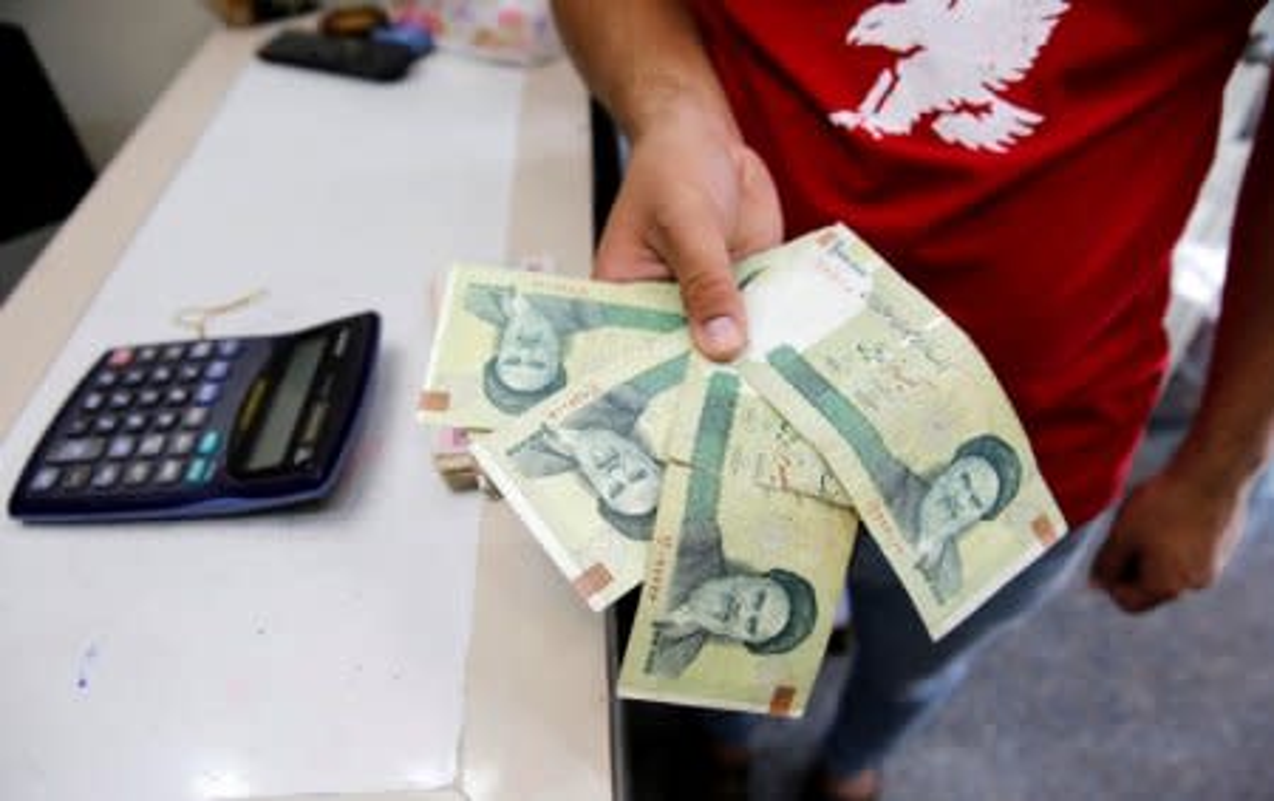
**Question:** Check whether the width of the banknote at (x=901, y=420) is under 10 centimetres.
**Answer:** yes

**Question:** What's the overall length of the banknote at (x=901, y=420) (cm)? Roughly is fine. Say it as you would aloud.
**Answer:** sixteen centimetres

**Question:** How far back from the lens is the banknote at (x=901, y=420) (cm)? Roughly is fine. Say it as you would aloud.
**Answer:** forty-three centimetres

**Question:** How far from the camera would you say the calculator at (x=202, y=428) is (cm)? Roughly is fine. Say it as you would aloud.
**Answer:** forty-seven centimetres

